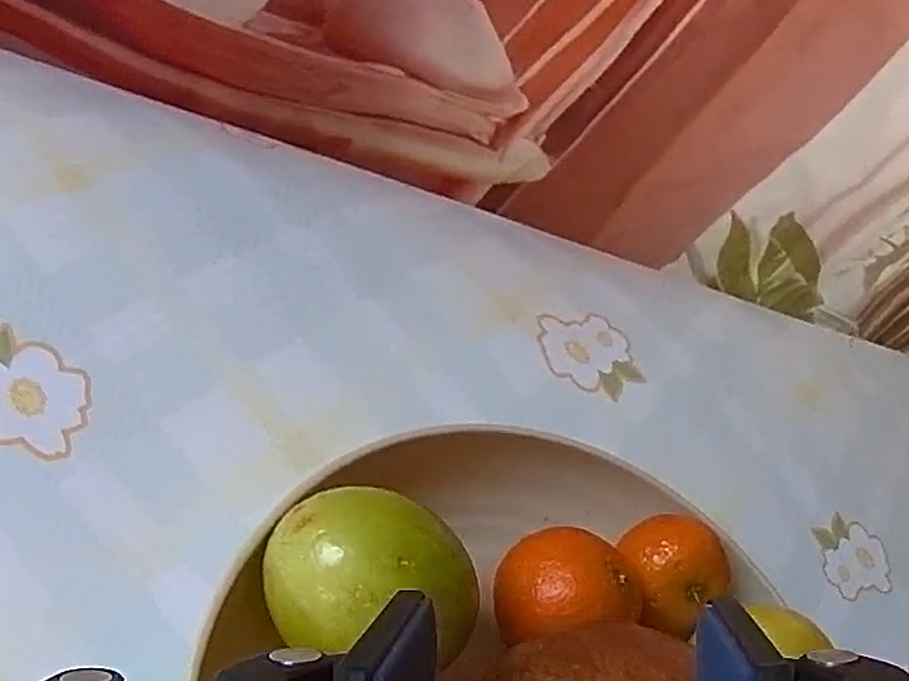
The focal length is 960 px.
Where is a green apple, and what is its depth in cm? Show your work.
Location: (343, 553)
Edge pixels: (264, 561), (476, 583)
Apparent size = sqrt((476 - 264)**2 + (583 - 561)**2) = 213 px
Actual size ~ 4.5 cm
Distance from the camera = focal length * actual size / apparent size = 960 * 4.5 / 213 = 20.3 cm
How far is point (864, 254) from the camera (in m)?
0.56
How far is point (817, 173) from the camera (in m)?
0.50
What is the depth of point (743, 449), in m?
0.36
